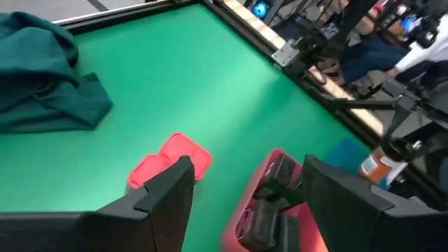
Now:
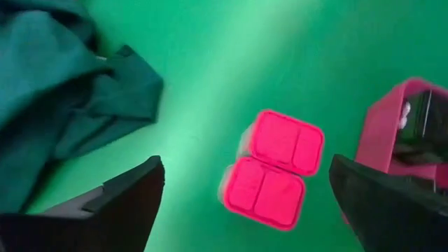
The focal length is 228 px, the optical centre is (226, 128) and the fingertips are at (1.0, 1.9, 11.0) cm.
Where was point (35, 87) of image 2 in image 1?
[16, 66]
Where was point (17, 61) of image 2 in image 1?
[11, 47]
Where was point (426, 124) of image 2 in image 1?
[278, 172]
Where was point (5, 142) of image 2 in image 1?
out of view
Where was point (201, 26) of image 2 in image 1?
[156, 84]
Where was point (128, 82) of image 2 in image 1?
[85, 95]
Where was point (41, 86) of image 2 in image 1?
[21, 67]
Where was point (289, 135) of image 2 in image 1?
[188, 150]
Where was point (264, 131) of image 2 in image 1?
[172, 143]
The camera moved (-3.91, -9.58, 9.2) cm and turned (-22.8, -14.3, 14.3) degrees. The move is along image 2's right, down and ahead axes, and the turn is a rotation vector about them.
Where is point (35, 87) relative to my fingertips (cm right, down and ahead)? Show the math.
Match in image 1: (16, 66)
Lens distortion: small
Corrected for the turn = (16, 66) rotated by (22.8, 14.3, -14.3) degrees = (64, 25)
Shift in y = 25 - 87 = -62 px
Pixels from centre = 25 - 128 = -103 px
Depth = (focal length * move down - pixels from centre * move ahead) / shift = (228 * (-9.58) - (-103) * 9.2) / (-62) = (-2184.24 - (-947.6)) / (-62) = -1236.64 / (-62) = 19.9 cm
Right of the camera ≈ -17.0 cm
Down from the camera ≈ -3.6 cm
From the fingertips = (right, down, depth) - fingertips = (-17.0, -3.6, 19.9) - (1.0, 1.9, 11.0) = (-18.0, -5.5, 8.9) cm
If I closed now, would that point be between the fingertips? no
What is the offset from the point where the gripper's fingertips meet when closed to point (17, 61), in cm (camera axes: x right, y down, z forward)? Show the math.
Match in image 1: (11, 47)
Lens distortion: small
Corrected for the turn = (11, 47) rotated by (22.8, 14.3, -14.3) degrees = (51, 8)
Shift in y = 8 - 61 = -53 px
Pixels from centre = 8 - 128 = -120 px
Depth = (focal length * move down - pixels from centre * move ahead) / shift = (228 * (-9.58) - (-120) * 9.2) / (-53) = (-2184.24 - (-1104)) / (-53) = -1080.24 / (-53) = 20.4 cm
Right of the camera ≈ -18.9 cm
Down from the camera ≈ -6.1 cm
From the fingertips = (right, down, depth) - fingertips = (-18.9, -6.1, 20.4) - (1.0, 1.9, 11.0) = (-19.9, -8.0, 9.4) cm
If I closed now, would that point be between the fingertips? no
